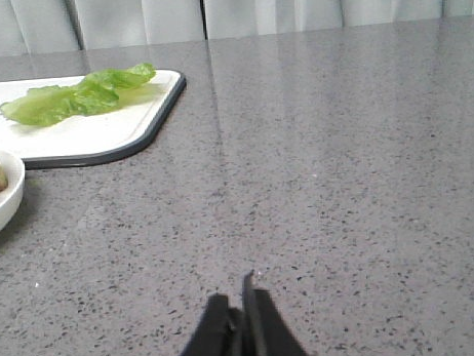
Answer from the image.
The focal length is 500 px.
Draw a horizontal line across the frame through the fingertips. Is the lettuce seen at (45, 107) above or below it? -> above
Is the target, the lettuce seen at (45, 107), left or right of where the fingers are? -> left
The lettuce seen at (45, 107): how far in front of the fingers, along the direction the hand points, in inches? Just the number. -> 14.4
